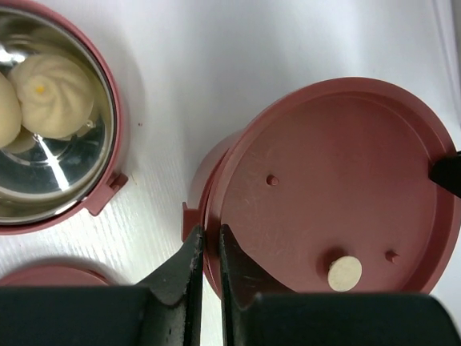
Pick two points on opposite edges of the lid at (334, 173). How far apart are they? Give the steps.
Actual span ≈ 9.3 cm
Edge pixels: (334, 79), (334, 267)
Span in pixels = 267 − 79 = 188 px
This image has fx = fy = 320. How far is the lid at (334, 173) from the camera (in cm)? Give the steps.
Depth = focal length × actual span ÷ span in pixels = 320 × 9.3 ÷ 188 = 15.8 cm
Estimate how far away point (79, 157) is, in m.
0.252
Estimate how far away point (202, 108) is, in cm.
27.1
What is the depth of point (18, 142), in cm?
24.0
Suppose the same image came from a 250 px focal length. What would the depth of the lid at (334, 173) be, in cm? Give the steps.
Depth = focal length × actual span ÷ span in pixels = 250 × 9.3 ÷ 188 = 12.4 cm
